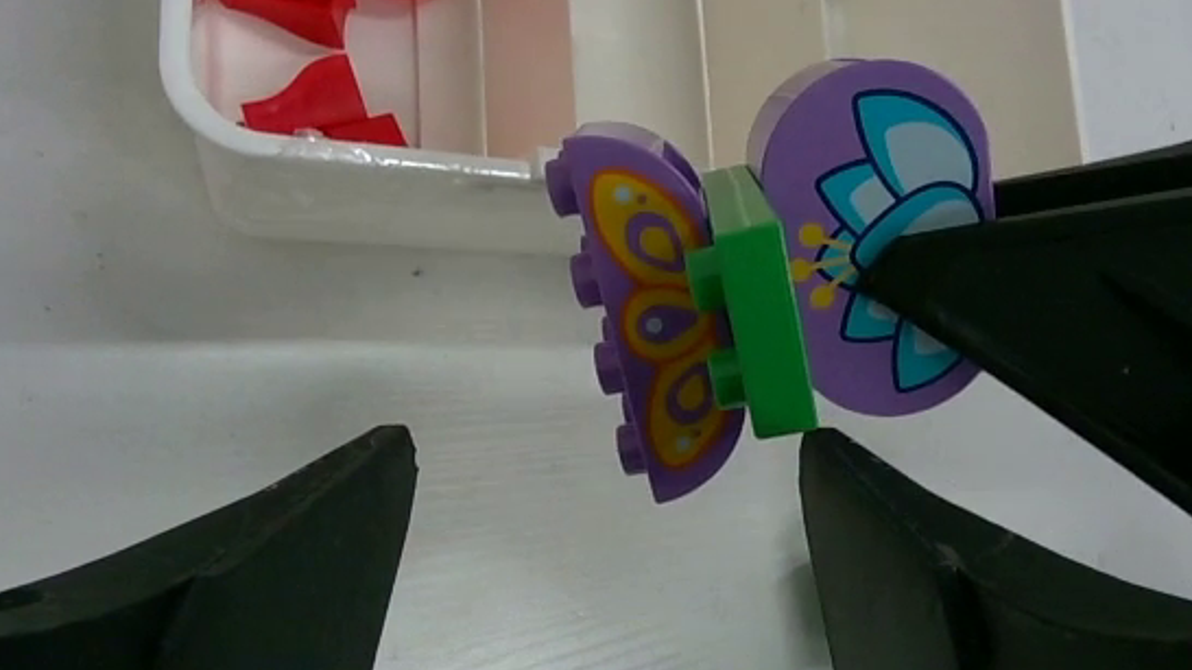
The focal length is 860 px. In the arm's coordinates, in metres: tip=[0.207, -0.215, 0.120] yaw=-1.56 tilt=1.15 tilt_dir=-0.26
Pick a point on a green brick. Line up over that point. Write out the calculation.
Green brick: at (752, 308)
Going straight down, the gripper lands at: (618, 445)
Error right in the picture ≈ -0.003 m
Error up in the picture ≈ 0.015 m
Picture right, in the arm's axes = (cos(yaw), sin(yaw)) = (cos(-1.56), sin(-1.56)) = (0.011, -1.000)
Picture up, in the arm's axes = (-sin(yaw), cos(yaw)) = (1.000, 0.011)
Move = error right × picture right + error up × picture up = -0.003 × (0.011, -1.000) + 0.015 × (1.000, 0.011) = (0.015, 0.003) m
New position = tip + move = (0.207, -0.215) + (0.015, 0.003) = (0.222, -0.212) m
Distance to move = √(0.015² + 0.003²) = 0.015 m
Lined up to begin with (within 0.02 m)? 0.015 < 0.02, so yes
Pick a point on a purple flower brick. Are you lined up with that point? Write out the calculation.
Purple flower brick: at (887, 232)
Going straight down, the gripper lands at: (618, 445)
Error right in the picture ≈ 0.034 m
Error up in the picture ≈ 0.035 m
Picture right, in the arm's axes = (cos(yaw), sin(yaw)) = (cos(-1.56), sin(-1.56)) = (0.011, -1.000)
Picture up, in the arm's axes = (-sin(yaw), cos(yaw)) = (1.000, 0.011)
Move = error right × picture right + error up × picture up = 0.034 × (0.011, -1.000) + 0.035 × (1.000, 0.011) = (0.035, -0.034) m
New position = tip + move = (0.207, -0.215) + (0.035, -0.034) = (0.242, -0.249) m
Distance to move = √(0.035² + (-0.034)²) = 0.049 m
Lined up (within 0.02 m)? 0.049 ≥ 0.02, so no
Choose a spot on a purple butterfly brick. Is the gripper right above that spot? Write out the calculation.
Purple butterfly brick: at (658, 330)
Going straight down, the gripper lands at: (618, 445)
Error right in the picture ≈ -0.007 m, ignoring height (the point only appears right of the landing spot because of the viewpoint)
Error up in the picture ≈ 0.015 m
Picture right, in the arm's axes = (cos(yaw), sin(yaw)) = (cos(-1.56), sin(-1.56)) = (0.011, -1.000)
Picture up, in the arm's axes = (-sin(yaw), cos(yaw)) = (1.000, 0.011)
Move = error right × picture right + error up × picture up = -0.007 × (0.011, -1.000) + 0.015 × (1.000, 0.011) = (0.015, 0.007) m
New position = tip + move = (0.207, -0.215) + (0.015, 0.007) = (0.222, -0.208) m
Distance to move = √(0.015² + 0.007²) = 0.017 m
Lined up (within 0.02 m)? 0.017 < 0.02, so yes
